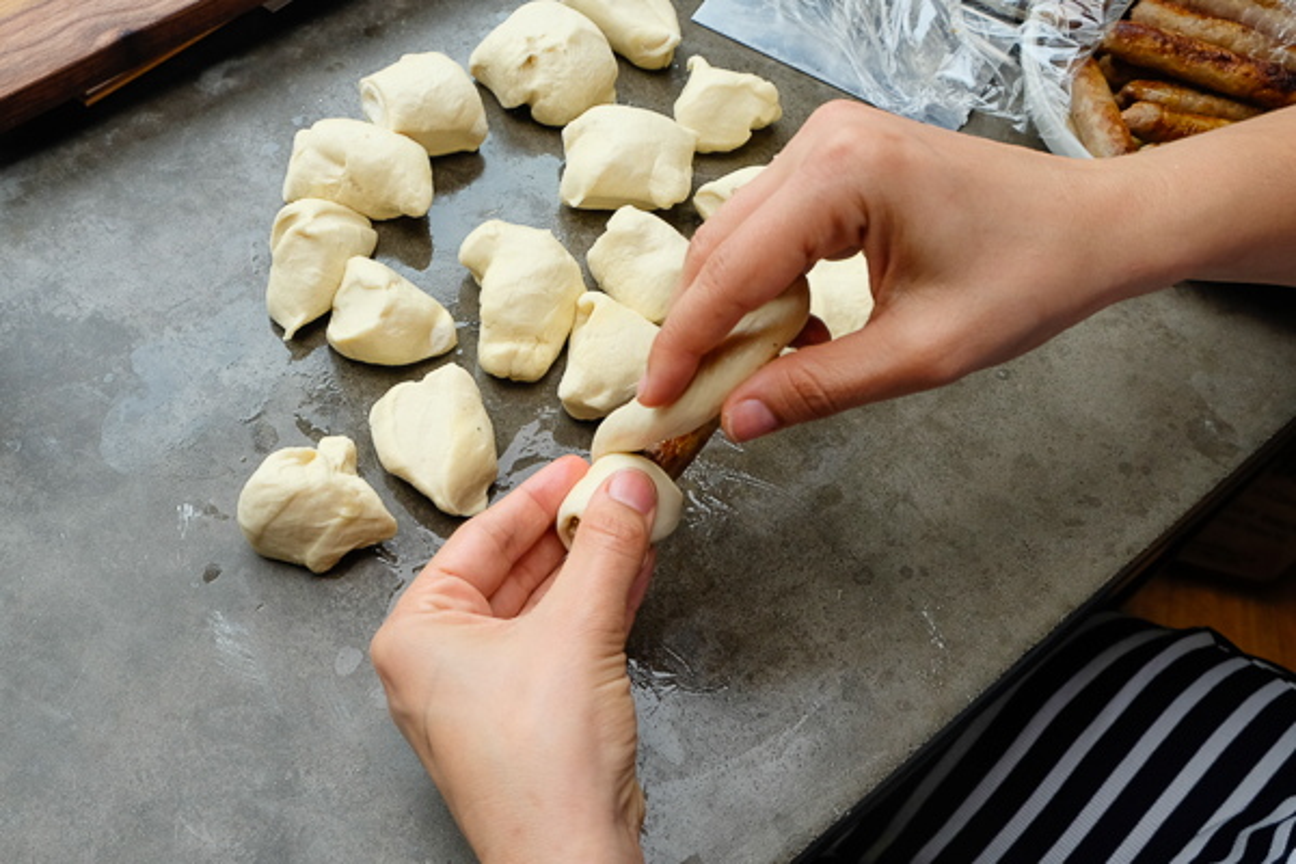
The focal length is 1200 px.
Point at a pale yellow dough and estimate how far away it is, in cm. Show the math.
Pixel: (521, 297)
Endpoints: (515, 225), (530, 379)
Span in the image = √((530 − 515)² + (379 − 225)²) = 155 px
Real span ≈ 6.8 cm
Distance from the camera = focal length × real span ÷ span in the image = 1200 × 6.8 ÷ 155 = 52.6 cm
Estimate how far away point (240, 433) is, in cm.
50.6
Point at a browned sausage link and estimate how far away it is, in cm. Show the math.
Pixel: (1184, 100)
Endpoints: (1122, 89), (1260, 113)
Span in the image = √((1260 − 1122)² + (113 − 89)²) = 140 px
Real span ≈ 6.9 cm
Distance from the camera = focal length × real span ÷ span in the image = 1200 × 6.9 ÷ 140 = 59.1 cm
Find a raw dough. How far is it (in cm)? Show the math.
Pixel: (709, 376)
Endpoints: (595, 459), (808, 301)
Span in the image = √((808 − 595)² + (459 − 301)²) = 265 px
Real span ≈ 9.3 cm
Distance from the camera = focal length × real span ÷ span in the image = 1200 × 9.3 ÷ 265 = 42.1 cm
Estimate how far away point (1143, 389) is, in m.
0.555
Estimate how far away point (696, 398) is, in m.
0.421
